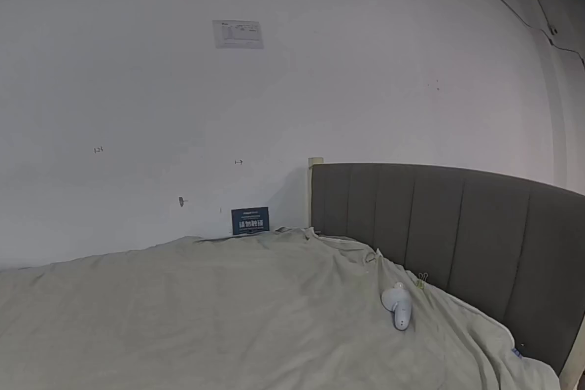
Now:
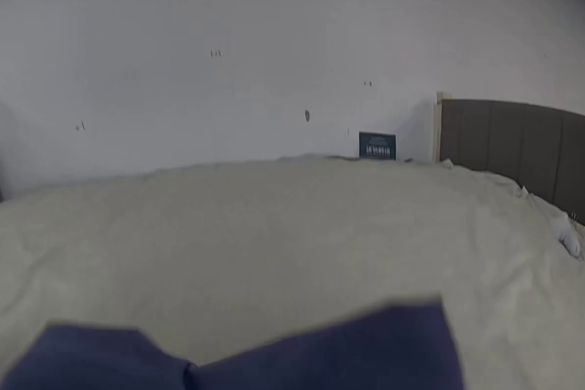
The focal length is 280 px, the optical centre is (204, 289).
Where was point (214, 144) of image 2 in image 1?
[100, 235]
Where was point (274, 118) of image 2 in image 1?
[151, 207]
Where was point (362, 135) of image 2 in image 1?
[234, 212]
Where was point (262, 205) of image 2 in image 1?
[89, 334]
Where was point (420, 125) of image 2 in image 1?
[293, 193]
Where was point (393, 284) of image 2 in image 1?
out of view
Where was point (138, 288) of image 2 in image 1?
out of view
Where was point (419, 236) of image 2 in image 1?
[187, 360]
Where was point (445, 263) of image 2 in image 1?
[189, 388]
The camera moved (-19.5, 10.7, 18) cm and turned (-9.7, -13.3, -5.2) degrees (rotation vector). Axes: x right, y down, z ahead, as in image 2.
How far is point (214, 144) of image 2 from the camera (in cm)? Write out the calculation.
Match in image 1: (100, 235)
Lens distortion: too large to triangulate
Estimated depth ~ 104.6 cm
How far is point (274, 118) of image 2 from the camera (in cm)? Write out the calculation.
Match in image 1: (151, 207)
Lens distortion: too large to triangulate
Estimated depth ~ 95.6 cm
